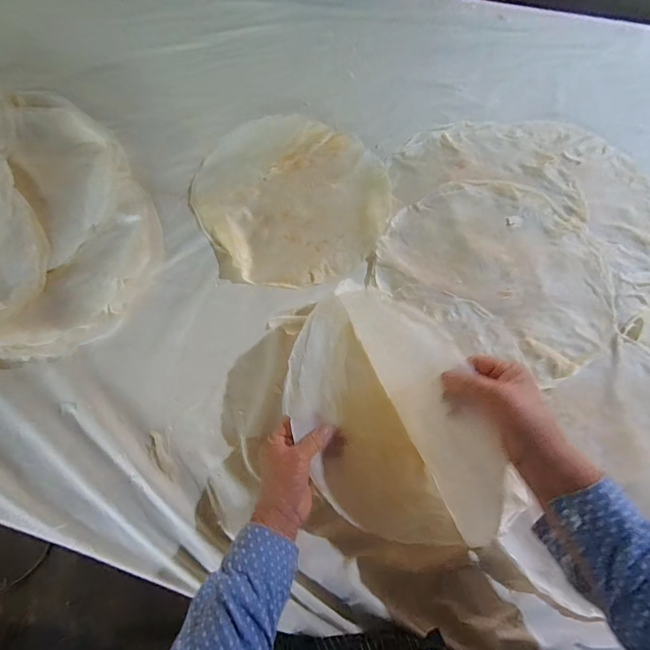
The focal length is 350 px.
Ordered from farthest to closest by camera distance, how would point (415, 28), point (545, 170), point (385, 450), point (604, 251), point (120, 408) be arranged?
1. point (415, 28)
2. point (545, 170)
3. point (604, 251)
4. point (120, 408)
5. point (385, 450)

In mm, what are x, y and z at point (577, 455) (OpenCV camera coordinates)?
(211, 109, 293)

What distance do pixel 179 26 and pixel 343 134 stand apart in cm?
46.3

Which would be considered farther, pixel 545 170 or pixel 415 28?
pixel 415 28

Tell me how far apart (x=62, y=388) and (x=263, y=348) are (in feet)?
0.948

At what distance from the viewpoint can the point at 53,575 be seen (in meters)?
1.074

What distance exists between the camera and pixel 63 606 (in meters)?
1.014

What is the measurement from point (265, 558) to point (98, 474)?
0.270 m

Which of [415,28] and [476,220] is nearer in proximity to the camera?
[476,220]

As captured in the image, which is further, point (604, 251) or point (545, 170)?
point (545, 170)

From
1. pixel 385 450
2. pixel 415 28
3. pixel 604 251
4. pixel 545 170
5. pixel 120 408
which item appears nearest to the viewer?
pixel 385 450

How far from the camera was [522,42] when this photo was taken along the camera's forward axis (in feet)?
2.336

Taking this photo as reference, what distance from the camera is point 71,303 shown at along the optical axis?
522mm

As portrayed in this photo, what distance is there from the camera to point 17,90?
655 millimetres

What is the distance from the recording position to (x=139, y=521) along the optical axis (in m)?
0.435

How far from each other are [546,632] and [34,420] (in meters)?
0.687

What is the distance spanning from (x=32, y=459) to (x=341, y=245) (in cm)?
52.7

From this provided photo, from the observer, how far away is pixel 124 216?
57.5 centimetres

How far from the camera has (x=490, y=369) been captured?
13.34 inches

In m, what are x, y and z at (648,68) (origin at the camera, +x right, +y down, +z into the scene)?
(0.605, -0.481, 0.656)

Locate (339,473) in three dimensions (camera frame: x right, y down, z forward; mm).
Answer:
(17, 174, 411)

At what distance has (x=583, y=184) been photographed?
593mm

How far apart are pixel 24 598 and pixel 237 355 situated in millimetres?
1194
